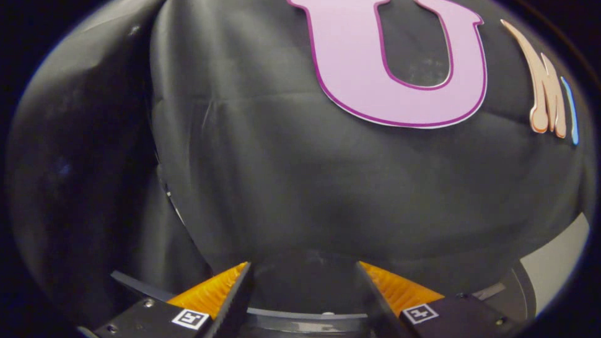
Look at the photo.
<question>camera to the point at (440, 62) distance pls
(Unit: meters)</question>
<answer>0.185 m</answer>
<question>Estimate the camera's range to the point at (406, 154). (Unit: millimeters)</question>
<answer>254 mm</answer>
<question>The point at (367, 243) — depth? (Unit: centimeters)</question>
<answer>29.7 cm</answer>
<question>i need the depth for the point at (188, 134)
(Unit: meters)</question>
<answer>0.259 m</answer>
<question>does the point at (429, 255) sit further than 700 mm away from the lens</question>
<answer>No</answer>
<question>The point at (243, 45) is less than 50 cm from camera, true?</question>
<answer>Yes</answer>
